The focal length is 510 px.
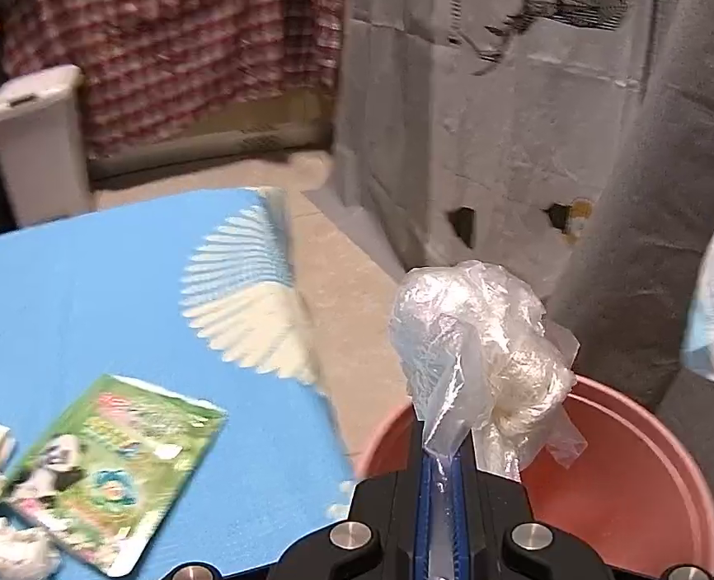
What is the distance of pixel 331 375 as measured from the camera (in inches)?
29.05

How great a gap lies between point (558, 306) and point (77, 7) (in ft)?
3.650

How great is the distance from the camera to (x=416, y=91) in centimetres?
69.2

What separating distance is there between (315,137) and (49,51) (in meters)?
0.751

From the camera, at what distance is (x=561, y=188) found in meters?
0.482

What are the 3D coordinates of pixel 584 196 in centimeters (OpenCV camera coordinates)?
(22.3, -9.6, 46.2)

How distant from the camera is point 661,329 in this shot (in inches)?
14.37

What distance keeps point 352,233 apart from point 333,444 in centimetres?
78.0

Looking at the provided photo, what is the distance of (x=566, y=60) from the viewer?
41.7cm

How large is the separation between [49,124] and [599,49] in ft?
3.059

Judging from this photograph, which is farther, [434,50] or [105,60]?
[105,60]

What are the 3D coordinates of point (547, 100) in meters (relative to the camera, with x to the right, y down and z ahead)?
(0.183, -0.192, 0.455)

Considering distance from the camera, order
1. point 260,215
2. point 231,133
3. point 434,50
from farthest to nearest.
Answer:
point 231,133 → point 434,50 → point 260,215

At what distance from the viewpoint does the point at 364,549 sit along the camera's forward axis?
0.247 feet

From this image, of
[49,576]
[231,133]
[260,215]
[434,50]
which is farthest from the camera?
[231,133]

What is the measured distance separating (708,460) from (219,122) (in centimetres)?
124.2

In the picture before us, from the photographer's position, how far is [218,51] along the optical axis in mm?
1049

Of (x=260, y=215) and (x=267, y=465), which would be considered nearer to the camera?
(x=267, y=465)

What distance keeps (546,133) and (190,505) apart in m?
0.453

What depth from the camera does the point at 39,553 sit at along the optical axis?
19.3cm

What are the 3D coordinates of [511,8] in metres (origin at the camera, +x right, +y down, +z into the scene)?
(0.145, -0.288, 0.441)

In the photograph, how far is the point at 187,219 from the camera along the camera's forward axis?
46.4 centimetres

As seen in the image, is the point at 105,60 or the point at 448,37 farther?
the point at 105,60
